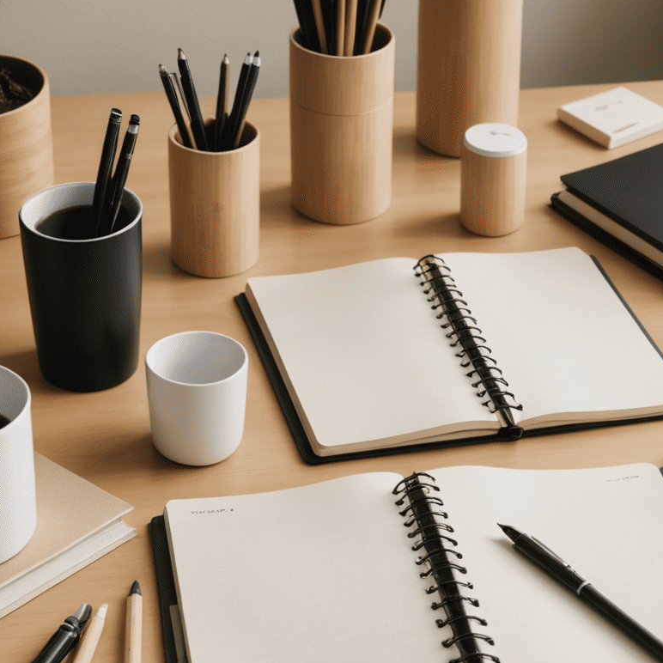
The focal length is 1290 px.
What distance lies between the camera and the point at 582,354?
1122 mm

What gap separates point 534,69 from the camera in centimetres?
225

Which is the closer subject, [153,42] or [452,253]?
[452,253]

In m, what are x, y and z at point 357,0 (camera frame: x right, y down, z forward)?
(0.03, -0.32, 1.23)

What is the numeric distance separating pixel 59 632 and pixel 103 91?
148 cm

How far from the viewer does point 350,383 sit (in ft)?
3.59

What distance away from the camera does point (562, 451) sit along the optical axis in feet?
3.38

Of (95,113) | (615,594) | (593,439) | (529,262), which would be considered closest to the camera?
(615,594)

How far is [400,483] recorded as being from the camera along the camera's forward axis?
0.98 m

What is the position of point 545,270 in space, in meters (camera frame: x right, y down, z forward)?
(0.21, -0.06, 1.24)

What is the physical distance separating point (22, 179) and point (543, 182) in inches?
21.4

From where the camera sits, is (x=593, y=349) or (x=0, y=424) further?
(x=593, y=349)

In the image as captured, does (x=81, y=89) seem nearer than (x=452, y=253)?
No

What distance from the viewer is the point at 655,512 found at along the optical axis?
957 mm

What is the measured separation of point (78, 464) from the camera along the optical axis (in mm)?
1030

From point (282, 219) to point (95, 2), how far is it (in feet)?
2.98

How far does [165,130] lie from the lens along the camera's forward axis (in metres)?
1.51

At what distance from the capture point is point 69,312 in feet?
3.49

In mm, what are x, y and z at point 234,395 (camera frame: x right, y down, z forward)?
(-74, 49, 996)

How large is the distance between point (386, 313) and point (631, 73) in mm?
1287

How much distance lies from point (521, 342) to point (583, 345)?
0.18ft

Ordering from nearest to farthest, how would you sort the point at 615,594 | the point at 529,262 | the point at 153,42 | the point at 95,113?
the point at 615,594 < the point at 529,262 < the point at 95,113 < the point at 153,42

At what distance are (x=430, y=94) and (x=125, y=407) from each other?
1.82 feet
